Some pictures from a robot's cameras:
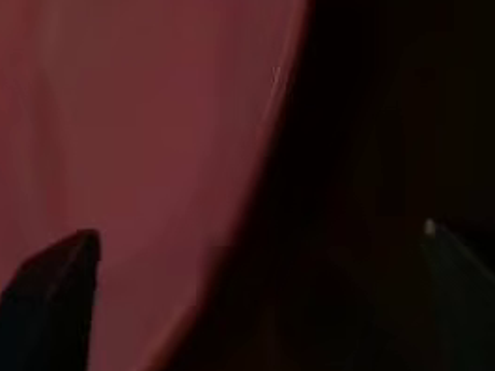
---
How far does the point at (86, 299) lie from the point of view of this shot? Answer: 97 millimeters
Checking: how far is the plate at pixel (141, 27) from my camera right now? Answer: 193 millimeters
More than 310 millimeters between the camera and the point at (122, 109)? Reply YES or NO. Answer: NO
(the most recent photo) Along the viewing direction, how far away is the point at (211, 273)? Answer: 120 millimeters
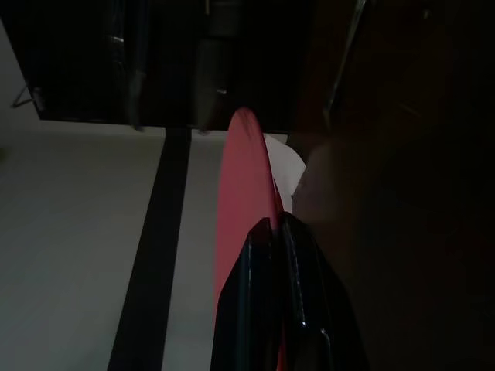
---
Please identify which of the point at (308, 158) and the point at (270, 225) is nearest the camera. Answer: The point at (270, 225)
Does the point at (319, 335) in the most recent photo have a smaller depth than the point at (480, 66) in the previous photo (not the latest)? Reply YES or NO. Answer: YES
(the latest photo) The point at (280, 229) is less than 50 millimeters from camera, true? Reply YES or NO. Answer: NO
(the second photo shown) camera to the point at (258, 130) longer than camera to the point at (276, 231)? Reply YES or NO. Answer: YES
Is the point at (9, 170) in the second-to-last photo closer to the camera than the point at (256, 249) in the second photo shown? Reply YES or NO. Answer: NO
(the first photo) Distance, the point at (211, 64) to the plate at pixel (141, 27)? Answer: 41 millimeters
